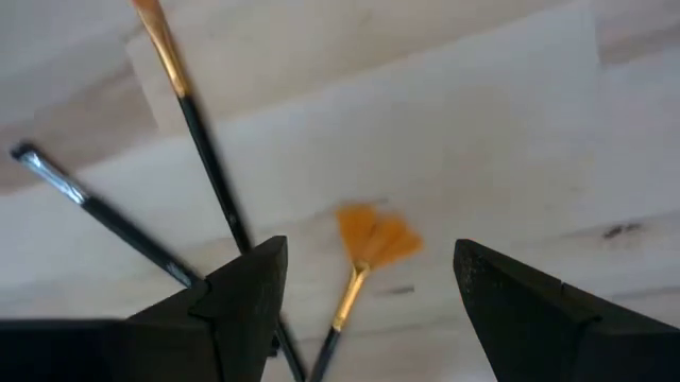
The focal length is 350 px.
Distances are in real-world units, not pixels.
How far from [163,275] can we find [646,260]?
18.9 centimetres

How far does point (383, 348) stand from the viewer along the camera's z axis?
0.145 metres

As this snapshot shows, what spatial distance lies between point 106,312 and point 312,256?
0.386 ft

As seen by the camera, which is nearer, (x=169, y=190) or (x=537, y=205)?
(x=537, y=205)

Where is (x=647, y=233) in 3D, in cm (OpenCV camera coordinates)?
(10.0, 1.3, 11.1)

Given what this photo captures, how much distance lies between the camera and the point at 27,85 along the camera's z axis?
14.2cm

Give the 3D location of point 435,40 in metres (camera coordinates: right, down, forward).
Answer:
(0.029, -0.047, 0.107)

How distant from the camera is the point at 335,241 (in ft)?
0.441

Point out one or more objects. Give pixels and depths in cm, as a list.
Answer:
- gold ferrule [349,297]: 13.9 cm

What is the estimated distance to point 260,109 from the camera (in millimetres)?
125

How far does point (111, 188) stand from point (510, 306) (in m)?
0.158

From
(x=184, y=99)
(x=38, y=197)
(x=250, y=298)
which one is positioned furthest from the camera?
(x=38, y=197)

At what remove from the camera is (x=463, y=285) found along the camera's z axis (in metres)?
0.098

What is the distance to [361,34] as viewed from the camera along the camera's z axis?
0.111m

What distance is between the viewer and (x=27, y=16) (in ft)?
0.434

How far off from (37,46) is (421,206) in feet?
0.530

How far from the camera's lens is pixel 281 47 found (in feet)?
0.384

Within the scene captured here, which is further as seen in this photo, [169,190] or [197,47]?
[169,190]
